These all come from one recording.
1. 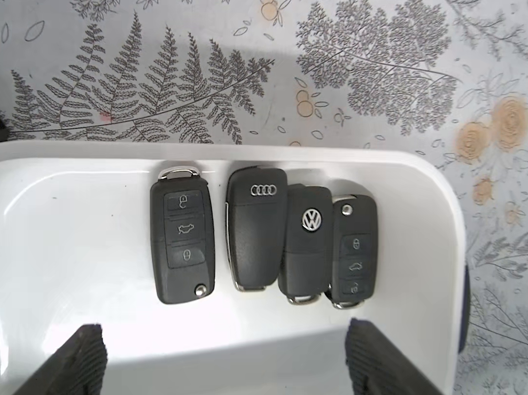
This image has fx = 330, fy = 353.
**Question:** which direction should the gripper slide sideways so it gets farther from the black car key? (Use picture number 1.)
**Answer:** Right

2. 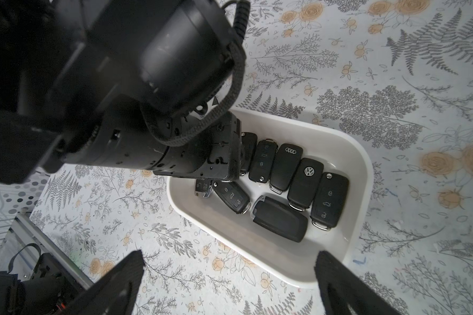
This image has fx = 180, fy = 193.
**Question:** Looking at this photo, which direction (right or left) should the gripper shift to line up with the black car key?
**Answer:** Right

